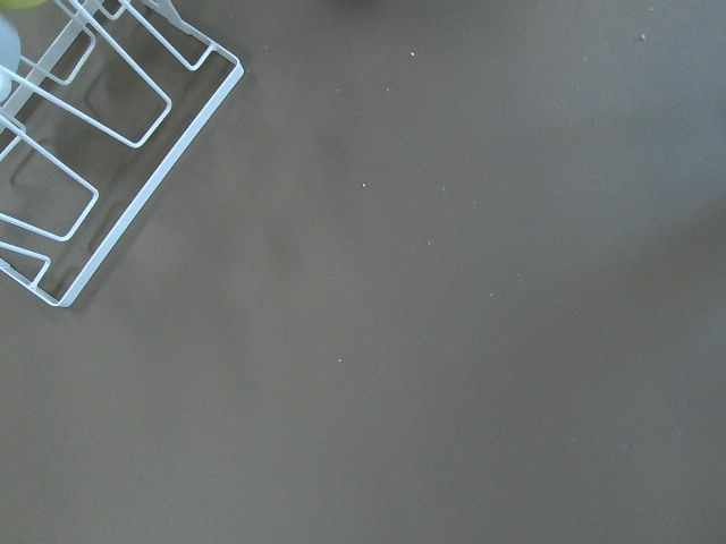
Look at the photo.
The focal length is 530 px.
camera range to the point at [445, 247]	38.7 cm
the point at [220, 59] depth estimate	40.1 cm
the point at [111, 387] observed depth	37.6 cm
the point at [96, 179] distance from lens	39.2 cm
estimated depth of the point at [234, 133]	39.6 cm
